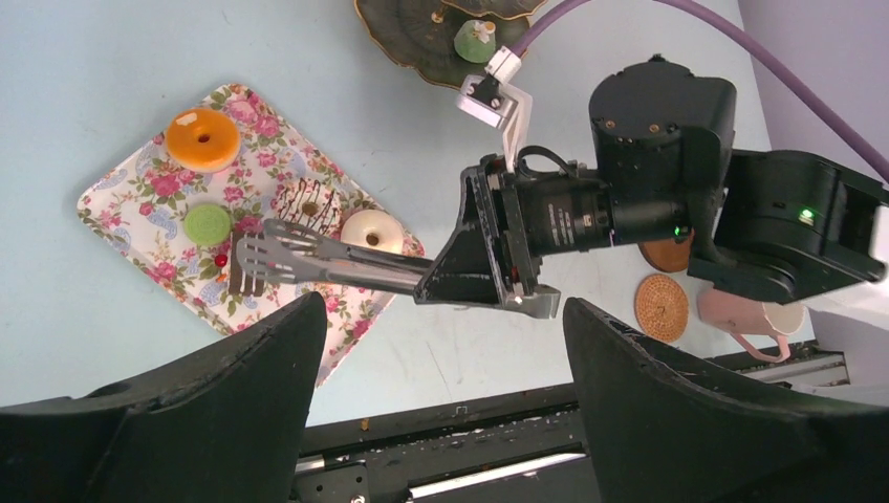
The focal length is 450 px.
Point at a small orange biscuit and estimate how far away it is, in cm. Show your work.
Location: (201, 131)
Endpoints: (203, 109), (203, 172)
Size in the image = 172 - 109 = 63 px
Real size: about 6.7 cm
Distance = focal length * real size / size in the image = 450 * 6.7 / 63 = 47.9 cm
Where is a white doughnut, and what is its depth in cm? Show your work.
Location: (371, 230)
Endpoints: (345, 223), (403, 235)
Size in the image = sqrt((403 - 345)^2 + (235 - 223)^2) = 59 px
Real size: about 6.6 cm
Distance = focal length * real size / size in the image = 450 * 6.6 / 59 = 50.3 cm
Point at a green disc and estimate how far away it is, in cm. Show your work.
Location: (208, 222)
Endpoints: (207, 204), (207, 245)
Size in the image = 245 - 204 = 41 px
Real size: about 4.3 cm
Distance = focal length * real size / size in the image = 450 * 4.3 / 41 = 47.2 cm
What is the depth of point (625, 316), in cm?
63.4
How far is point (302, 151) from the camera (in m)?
0.518
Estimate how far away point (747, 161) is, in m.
0.271
